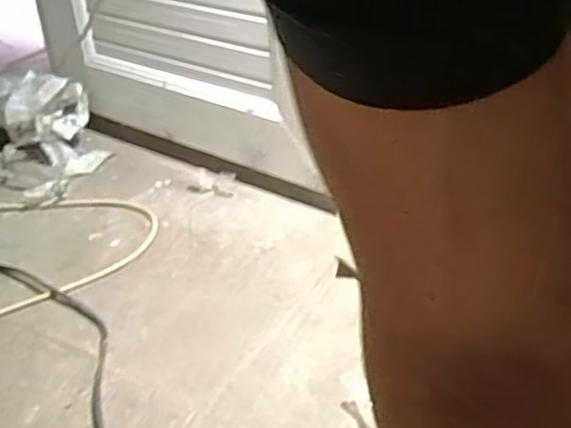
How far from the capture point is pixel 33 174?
4.097 feet

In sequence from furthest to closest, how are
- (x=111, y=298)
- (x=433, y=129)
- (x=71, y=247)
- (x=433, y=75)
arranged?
(x=71, y=247) > (x=111, y=298) > (x=433, y=75) > (x=433, y=129)

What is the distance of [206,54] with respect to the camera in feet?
3.816

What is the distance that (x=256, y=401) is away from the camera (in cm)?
78.7

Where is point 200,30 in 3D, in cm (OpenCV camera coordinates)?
(-13.1, -28.4, 115.4)

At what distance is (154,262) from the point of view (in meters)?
1.030

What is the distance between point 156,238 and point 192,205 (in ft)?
0.299

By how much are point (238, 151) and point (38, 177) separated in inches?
13.47

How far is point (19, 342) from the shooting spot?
2.914 ft

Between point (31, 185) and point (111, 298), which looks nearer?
point (111, 298)

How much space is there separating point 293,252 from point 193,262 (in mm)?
136

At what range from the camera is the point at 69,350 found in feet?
2.871

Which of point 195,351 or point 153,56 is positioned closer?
point 195,351

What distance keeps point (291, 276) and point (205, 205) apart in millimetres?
239

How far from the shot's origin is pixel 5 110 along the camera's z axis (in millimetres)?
1321

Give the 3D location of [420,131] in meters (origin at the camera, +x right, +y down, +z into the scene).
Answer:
(0.043, -0.026, 0.236)

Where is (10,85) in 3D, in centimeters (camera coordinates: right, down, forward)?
(-51.9, -24.2, 141.0)

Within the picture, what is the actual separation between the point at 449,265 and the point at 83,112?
1190 millimetres

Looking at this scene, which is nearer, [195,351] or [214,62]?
[195,351]

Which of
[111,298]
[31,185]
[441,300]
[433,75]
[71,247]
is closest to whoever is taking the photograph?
[441,300]

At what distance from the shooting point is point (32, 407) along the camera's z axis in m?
0.798

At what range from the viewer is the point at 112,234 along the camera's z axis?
1.105m

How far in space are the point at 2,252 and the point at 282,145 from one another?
439 mm
